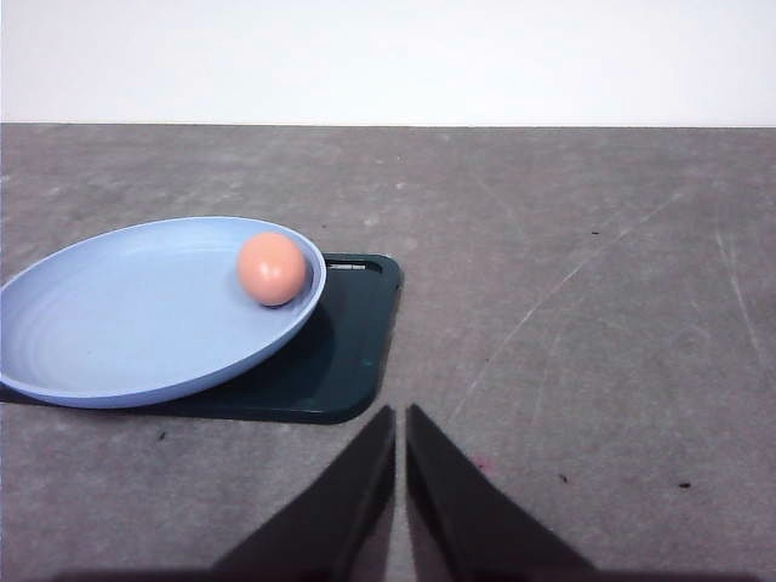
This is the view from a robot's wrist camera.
From where this photo was taken, how far away is the egg in meters? 0.339 metres
How much is the width of the egg in meters? 0.047 metres
The blue plate at (138,315) and the egg at (270,261): distance in meters? 0.095 metres
